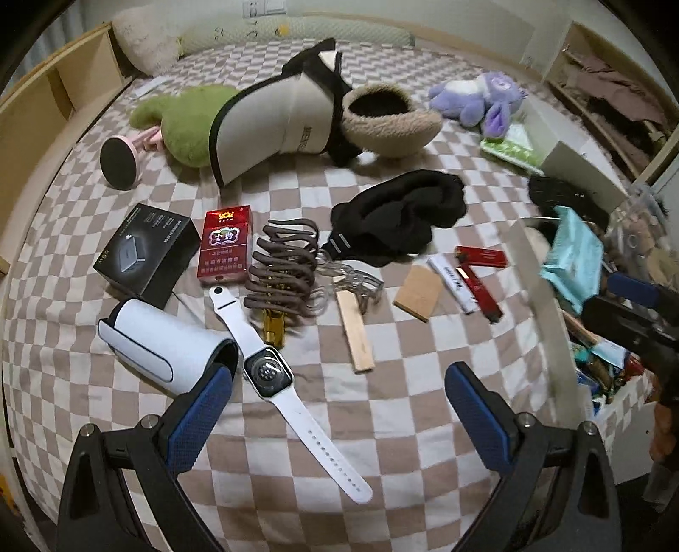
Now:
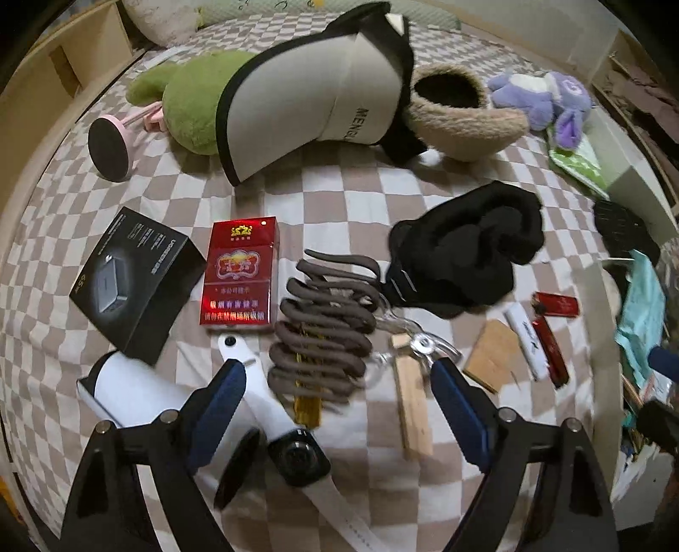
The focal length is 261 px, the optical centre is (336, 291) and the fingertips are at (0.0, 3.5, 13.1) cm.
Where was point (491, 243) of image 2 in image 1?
[409, 211]
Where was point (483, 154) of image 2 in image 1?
[408, 150]
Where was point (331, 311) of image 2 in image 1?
[287, 254]
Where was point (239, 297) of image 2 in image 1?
[225, 256]
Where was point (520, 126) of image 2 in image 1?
[430, 123]
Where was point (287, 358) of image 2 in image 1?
[258, 285]
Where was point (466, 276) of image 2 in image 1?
[388, 233]
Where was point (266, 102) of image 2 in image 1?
[240, 127]
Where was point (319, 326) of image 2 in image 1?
[279, 265]
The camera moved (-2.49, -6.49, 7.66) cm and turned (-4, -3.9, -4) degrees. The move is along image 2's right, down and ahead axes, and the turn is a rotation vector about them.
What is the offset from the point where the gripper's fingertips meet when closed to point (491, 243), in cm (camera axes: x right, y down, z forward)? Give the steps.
Match in image 1: (409, 211)
Lens distortion: too large to triangulate
Depth ≈ 19.8 cm
Right of the camera ≈ 13.6 cm
Down from the camera ≈ -4.2 cm
Offset = (right, down, depth) − fingertips = (13.6, -4.2, 19.8) − (0.0, 3.5, 13.1) = (13.6, -7.7, 6.7) cm
Between the fingers? no
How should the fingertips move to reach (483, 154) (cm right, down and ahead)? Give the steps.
Match in image 1: (408, 150)
Lens distortion: too large to triangulate
Depth ≈ 21.4 cm
Right of the camera ≈ 15.4 cm
Down from the camera ≈ -14.3 cm
Offset = (right, down, depth) − fingertips = (15.4, -14.3, 21.4) − (0.0, 3.5, 13.1) = (15.4, -17.8, 8.3) cm
Between the fingers? no
